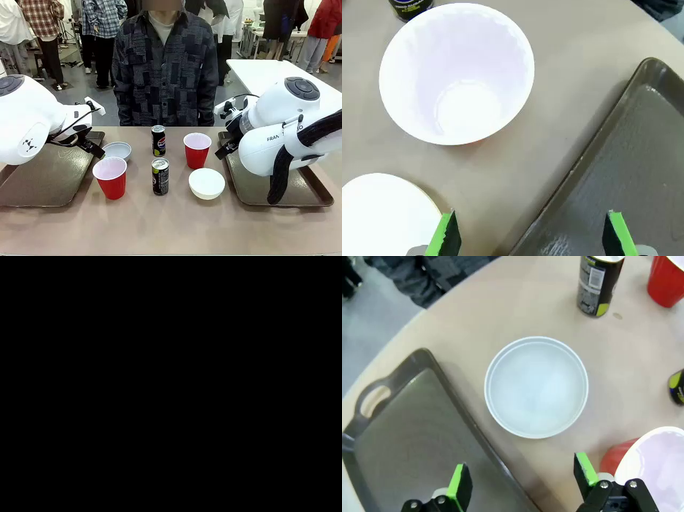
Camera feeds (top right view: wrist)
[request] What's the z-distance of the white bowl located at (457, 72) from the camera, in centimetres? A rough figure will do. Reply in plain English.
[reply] In this image, the depth of the white bowl located at (457, 72) is roughly 24 centimetres.
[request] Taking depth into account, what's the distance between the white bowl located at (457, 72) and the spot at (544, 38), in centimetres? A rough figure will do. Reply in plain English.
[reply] The direct distance between the white bowl located at (457, 72) and the spot at (544, 38) works out to 11 centimetres.
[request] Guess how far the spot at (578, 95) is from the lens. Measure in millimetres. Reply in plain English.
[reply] The distance from the camera to the spot at (578, 95) is 271 millimetres.
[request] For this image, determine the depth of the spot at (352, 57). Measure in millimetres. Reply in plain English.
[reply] From the lens, the spot at (352, 57) is about 264 millimetres away.
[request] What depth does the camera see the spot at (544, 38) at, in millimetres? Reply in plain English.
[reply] The spot at (544, 38) appears at a camera distance of 283 millimetres.
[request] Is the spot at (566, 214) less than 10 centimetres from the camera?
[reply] No.
